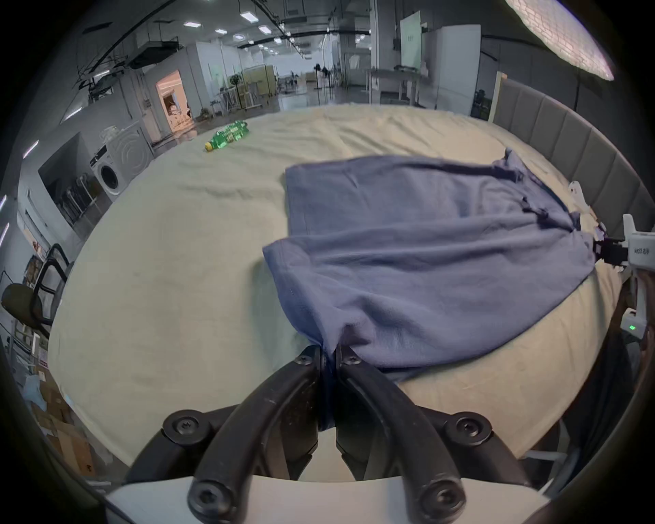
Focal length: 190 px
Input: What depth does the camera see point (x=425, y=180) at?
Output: 26.3 cm
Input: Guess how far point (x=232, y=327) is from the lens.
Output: 16.2 cm
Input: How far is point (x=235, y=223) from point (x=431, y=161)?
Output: 33.9 cm
